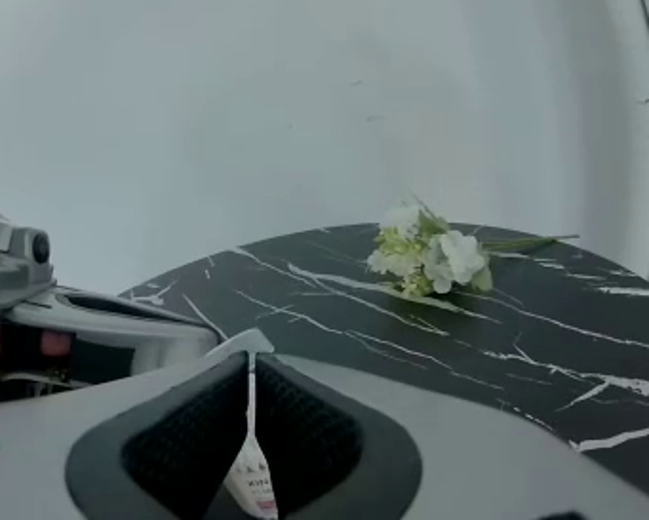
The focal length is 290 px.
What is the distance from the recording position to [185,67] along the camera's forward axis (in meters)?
0.464

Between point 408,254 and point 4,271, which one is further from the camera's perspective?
point 408,254

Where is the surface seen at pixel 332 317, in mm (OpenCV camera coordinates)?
(9, 63, 325)

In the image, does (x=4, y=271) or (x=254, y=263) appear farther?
(x=254, y=263)

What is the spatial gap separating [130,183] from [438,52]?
74.0 cm

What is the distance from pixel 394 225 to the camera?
0.327 metres

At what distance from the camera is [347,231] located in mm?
571

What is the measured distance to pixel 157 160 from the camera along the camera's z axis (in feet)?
1.742

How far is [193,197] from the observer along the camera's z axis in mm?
572

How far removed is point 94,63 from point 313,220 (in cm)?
63.0

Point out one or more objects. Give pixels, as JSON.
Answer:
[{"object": "thin lid", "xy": [252, 469]}]

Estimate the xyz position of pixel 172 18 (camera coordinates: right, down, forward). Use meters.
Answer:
(-0.296, -0.506, 0.415)

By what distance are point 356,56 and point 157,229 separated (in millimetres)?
585

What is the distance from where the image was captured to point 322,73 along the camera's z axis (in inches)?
19.98

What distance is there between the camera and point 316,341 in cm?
29.0

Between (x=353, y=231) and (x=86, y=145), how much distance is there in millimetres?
647

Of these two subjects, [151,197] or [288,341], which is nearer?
[288,341]

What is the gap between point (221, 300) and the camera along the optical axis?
1.280 ft
